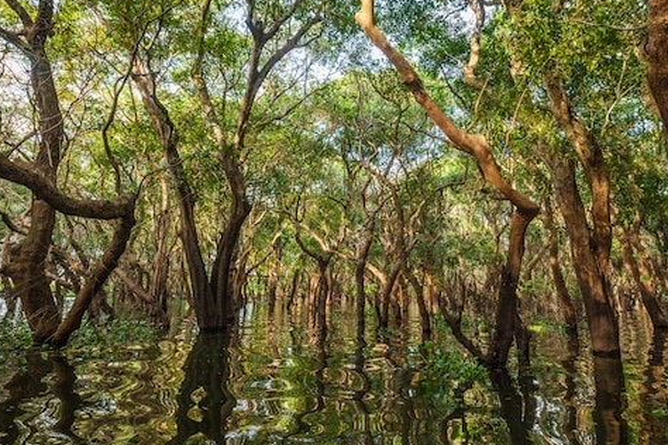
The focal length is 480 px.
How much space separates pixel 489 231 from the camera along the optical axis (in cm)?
2626

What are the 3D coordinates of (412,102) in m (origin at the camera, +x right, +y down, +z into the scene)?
(2.88, -4.46, 17.58)

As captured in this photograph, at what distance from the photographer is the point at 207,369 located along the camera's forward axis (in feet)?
24.1

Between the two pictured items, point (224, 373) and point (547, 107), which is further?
point (547, 107)

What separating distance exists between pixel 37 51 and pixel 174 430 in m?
6.70

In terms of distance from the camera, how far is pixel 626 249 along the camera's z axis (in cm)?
1674

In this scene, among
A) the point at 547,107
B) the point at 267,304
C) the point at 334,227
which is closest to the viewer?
the point at 547,107

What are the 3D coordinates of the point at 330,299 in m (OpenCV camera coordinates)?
(-0.22, 4.57, 28.70)

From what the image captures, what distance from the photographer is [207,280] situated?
500 inches

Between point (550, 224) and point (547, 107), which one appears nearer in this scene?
point (547, 107)

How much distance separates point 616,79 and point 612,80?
0.21 feet

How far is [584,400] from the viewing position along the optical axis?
19.7 feet

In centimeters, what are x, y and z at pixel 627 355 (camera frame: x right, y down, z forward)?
(672, 304, 1107)

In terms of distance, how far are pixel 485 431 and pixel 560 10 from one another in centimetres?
616

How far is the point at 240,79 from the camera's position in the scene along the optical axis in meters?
14.4

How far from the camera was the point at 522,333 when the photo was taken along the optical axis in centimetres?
922

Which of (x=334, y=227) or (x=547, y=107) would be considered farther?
(x=334, y=227)

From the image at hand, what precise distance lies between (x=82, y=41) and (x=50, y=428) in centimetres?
765

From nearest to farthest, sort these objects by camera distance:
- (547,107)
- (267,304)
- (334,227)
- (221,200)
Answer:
(547,107) < (221,200) < (334,227) < (267,304)

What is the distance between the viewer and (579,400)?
599cm

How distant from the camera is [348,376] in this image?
23.5 feet

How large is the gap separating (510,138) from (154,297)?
12.3 metres

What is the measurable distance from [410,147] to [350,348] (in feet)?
35.6
